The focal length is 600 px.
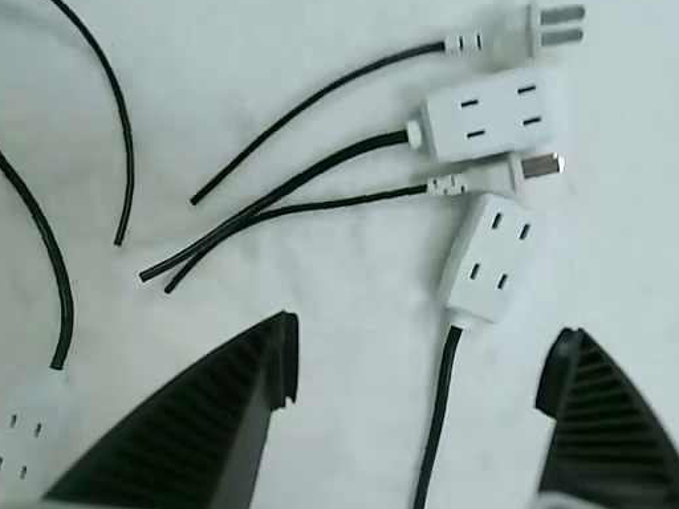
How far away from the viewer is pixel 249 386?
0.109 metres

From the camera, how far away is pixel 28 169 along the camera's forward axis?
0.277 m

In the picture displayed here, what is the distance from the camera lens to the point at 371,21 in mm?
255

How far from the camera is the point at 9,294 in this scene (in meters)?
0.287

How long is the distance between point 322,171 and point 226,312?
79mm

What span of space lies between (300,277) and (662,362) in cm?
15.9

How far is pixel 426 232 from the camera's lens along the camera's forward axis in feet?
0.868

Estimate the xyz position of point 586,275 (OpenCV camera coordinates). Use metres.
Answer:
(0.105, 0.009, 0.261)

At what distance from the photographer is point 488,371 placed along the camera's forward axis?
27.1 cm

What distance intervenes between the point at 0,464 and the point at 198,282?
0.128 metres

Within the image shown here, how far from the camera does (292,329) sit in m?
0.133

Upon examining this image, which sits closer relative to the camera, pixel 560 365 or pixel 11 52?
pixel 560 365

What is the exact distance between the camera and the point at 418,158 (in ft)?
0.857

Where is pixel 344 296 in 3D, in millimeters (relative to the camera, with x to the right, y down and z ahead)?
(2, 19, 272)

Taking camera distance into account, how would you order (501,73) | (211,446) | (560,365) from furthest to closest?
(501,73)
(560,365)
(211,446)

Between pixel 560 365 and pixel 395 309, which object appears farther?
pixel 395 309

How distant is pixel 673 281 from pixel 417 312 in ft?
0.348
